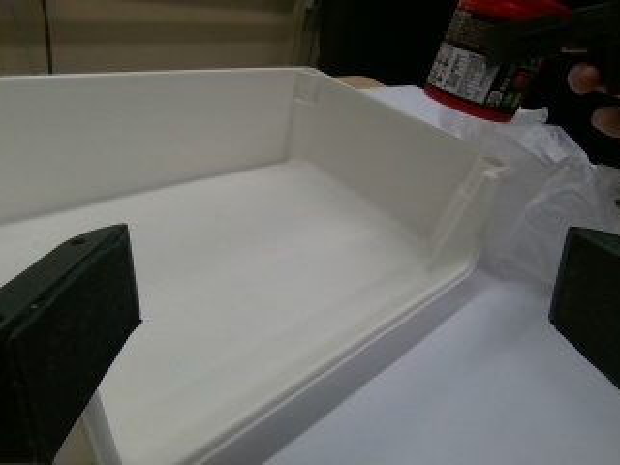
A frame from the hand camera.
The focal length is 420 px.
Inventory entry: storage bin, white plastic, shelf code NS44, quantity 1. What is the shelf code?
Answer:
The shelf code is NS44.
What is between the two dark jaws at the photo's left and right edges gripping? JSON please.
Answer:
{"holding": null}
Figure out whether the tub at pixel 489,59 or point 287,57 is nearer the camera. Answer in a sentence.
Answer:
Of point 287,57 and the tub at pixel 489,59, the camera is closer to the tub at pixel 489,59.
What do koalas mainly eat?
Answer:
Koalas mainly eat eucalyptus leaves.
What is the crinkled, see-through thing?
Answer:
A clear plastic bag
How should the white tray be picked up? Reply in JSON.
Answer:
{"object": "white tray", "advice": "grip it by a side wall and keep it level"}
